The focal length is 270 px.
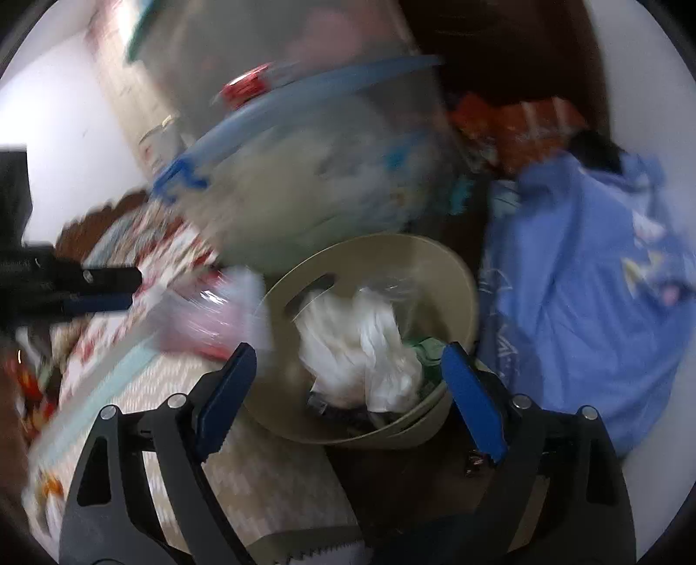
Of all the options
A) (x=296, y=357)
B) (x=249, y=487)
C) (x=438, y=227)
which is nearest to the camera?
(x=249, y=487)

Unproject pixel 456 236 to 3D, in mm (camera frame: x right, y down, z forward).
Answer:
(226, -89, 523)

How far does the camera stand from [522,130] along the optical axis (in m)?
0.58

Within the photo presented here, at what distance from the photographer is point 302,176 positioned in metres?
0.25

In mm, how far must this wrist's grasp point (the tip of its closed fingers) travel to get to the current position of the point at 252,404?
115

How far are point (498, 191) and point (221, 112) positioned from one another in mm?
546

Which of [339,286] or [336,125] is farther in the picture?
[339,286]

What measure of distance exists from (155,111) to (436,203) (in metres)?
1.83

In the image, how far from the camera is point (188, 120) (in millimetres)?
339

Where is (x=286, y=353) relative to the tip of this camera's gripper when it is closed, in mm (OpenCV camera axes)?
(-69, 45, 153)

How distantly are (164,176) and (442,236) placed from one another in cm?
52.2

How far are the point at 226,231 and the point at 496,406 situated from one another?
41.6 cm

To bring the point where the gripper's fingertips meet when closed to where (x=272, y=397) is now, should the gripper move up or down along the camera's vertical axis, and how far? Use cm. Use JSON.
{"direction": "down", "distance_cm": 7.0}

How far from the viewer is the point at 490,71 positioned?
1.917 ft

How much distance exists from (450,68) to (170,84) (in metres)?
0.84

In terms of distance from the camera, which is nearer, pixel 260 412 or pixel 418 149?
pixel 260 412

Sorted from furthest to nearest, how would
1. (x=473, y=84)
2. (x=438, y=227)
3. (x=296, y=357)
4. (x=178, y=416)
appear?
(x=473, y=84), (x=438, y=227), (x=296, y=357), (x=178, y=416)

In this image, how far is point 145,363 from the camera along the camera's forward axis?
11.03 inches

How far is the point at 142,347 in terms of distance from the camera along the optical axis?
0.32 meters

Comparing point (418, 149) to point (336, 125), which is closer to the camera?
point (336, 125)

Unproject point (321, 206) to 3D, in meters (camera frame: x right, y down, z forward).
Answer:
(-0.029, -0.079, 0.282)

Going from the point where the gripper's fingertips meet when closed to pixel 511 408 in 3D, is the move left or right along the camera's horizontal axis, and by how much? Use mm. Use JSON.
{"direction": "right", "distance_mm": 50}

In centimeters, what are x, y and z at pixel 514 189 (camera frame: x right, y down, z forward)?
(34.9, -18.9, 46.2)

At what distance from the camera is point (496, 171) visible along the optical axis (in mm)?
685

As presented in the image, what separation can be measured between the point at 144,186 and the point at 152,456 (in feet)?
8.43

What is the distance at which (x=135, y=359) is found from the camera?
305 millimetres

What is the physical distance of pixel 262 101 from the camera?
0.629 ft
